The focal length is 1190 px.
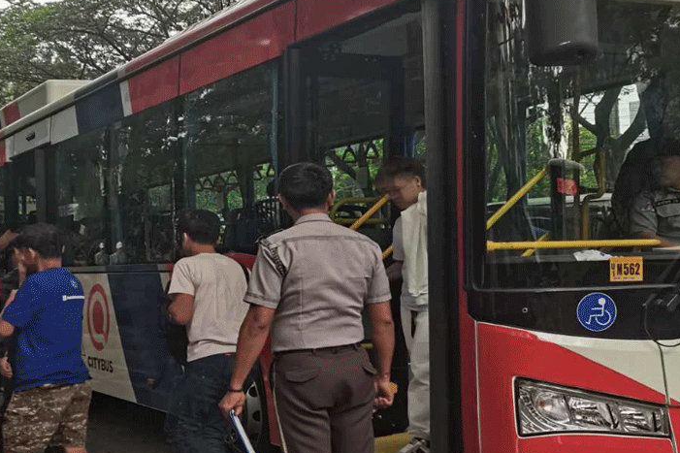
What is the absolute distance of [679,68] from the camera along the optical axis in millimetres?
5120

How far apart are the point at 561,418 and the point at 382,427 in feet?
6.01

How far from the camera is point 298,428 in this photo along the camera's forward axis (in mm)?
4603

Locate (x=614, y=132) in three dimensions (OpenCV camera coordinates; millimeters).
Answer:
(1149, -394, 5084)

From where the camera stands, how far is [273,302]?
4.62m

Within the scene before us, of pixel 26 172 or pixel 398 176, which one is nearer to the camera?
pixel 398 176

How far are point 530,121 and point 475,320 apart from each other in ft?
2.82

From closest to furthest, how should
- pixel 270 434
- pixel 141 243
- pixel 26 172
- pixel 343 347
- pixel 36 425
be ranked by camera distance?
pixel 343 347
pixel 36 425
pixel 270 434
pixel 141 243
pixel 26 172

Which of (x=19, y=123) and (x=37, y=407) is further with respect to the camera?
(x=19, y=123)

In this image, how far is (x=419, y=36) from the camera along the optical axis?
6468 mm

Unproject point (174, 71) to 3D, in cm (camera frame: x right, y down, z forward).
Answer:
(-116, -108, 824)

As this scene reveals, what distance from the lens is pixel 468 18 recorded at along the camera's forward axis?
16.7ft

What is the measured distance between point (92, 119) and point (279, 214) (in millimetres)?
3476

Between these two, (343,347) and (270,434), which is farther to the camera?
(270,434)

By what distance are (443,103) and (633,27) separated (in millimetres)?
851

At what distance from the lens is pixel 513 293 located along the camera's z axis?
16.2 ft

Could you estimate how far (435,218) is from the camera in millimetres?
5289

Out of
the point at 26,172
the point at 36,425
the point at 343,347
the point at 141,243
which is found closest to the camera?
the point at 343,347

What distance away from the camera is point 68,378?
580 cm

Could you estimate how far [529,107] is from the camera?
5.01m

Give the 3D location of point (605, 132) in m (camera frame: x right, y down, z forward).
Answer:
(1.11, -0.39, 5.09)

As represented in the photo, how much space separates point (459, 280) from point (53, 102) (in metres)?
6.63

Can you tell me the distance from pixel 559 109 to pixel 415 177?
47.6 inches
